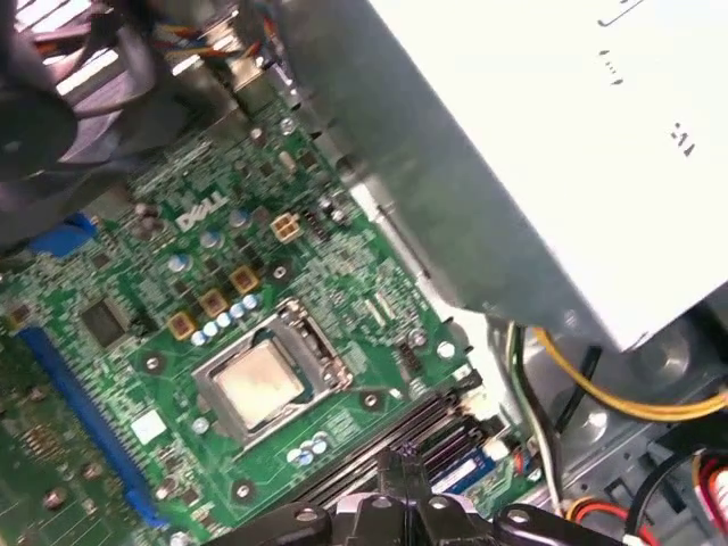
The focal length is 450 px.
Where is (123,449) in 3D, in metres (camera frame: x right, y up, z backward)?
(-0.115, -0.081, -0.212)

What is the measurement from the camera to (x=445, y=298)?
223 millimetres

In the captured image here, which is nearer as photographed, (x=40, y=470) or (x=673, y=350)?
(x=40, y=470)

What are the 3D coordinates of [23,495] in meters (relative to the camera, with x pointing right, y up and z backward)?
(-0.121, -0.077, -0.158)

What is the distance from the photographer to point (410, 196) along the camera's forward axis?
150 mm

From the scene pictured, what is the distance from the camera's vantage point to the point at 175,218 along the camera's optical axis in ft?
0.712

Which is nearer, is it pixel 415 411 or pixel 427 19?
pixel 427 19

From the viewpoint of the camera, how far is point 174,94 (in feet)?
0.483

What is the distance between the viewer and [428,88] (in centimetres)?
7.9

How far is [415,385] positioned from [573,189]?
0.515 ft

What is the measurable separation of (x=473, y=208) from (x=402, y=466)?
0.086m

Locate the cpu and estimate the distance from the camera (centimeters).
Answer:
(259, 383), 21.1 centimeters

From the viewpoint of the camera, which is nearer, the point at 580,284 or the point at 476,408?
the point at 580,284

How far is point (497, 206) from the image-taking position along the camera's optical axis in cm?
8.5

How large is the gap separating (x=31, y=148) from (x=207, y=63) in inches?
3.29

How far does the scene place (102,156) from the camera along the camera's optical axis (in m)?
0.161

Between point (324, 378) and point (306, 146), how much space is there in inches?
4.41

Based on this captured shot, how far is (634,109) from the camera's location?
7.6 cm
